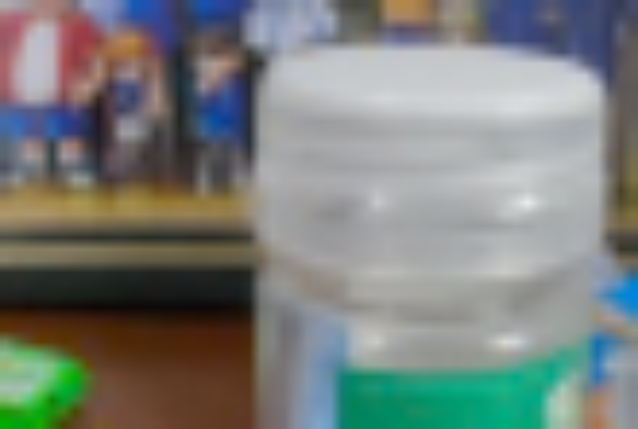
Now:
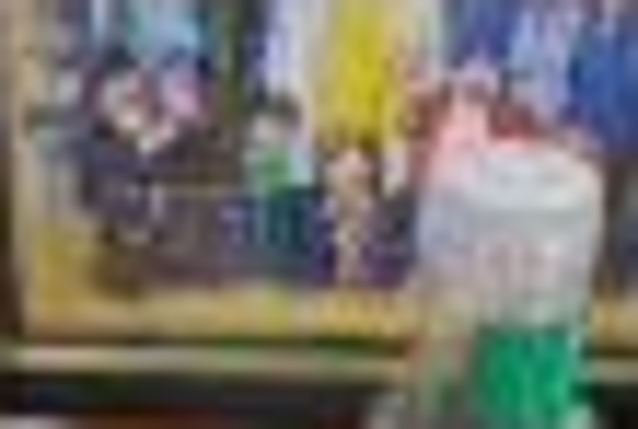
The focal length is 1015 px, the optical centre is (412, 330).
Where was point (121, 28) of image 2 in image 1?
out of view
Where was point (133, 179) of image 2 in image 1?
out of view
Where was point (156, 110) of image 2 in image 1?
out of view
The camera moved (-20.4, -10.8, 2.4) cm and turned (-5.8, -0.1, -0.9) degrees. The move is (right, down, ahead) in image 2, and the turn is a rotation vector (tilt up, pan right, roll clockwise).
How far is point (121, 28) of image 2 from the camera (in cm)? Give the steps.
Same point in image 1: out of view, so can't triangulate
Estimated depth: about 40.9 cm
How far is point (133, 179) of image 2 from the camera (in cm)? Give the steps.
Same point in image 1: out of view, so can't triangulate
Estimated depth: about 43.3 cm
